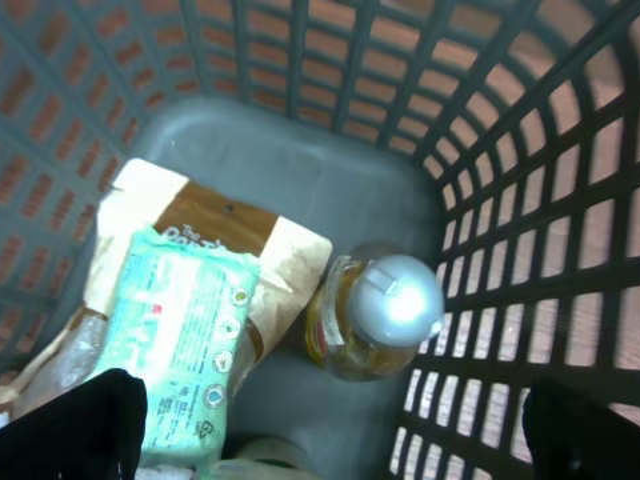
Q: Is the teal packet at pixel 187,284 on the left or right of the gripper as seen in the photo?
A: left
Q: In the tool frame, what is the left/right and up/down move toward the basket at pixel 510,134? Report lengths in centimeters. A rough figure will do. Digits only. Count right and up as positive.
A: [10, 2]
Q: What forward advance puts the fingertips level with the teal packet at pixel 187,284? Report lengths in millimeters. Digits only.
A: 142
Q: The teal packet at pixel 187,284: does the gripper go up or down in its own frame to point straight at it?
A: down
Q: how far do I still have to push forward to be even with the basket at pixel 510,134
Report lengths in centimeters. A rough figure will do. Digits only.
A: 17
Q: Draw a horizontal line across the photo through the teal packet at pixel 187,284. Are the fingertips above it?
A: no
